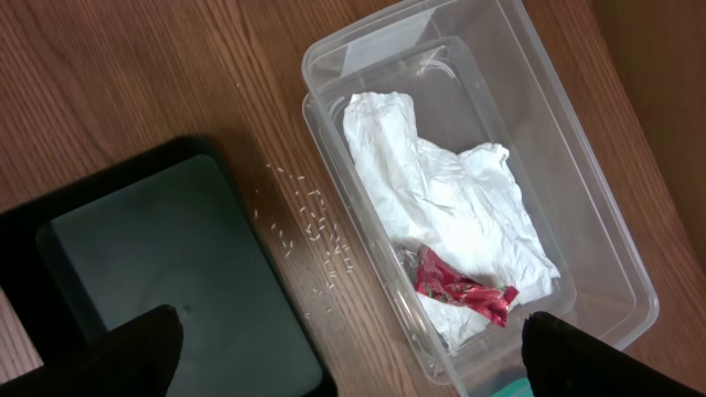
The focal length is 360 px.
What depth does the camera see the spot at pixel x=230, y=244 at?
33.6 centimeters
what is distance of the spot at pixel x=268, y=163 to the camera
34.7 centimeters
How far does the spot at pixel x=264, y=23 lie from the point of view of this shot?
35.2 centimeters
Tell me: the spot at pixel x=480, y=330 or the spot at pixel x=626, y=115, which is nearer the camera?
The spot at pixel x=480, y=330
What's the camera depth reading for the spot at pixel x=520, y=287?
35.9 centimeters
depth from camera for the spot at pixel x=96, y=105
32.4 centimeters
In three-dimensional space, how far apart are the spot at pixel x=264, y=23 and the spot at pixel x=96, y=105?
17.3 centimeters
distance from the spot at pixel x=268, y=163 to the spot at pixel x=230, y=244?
8.4 centimeters
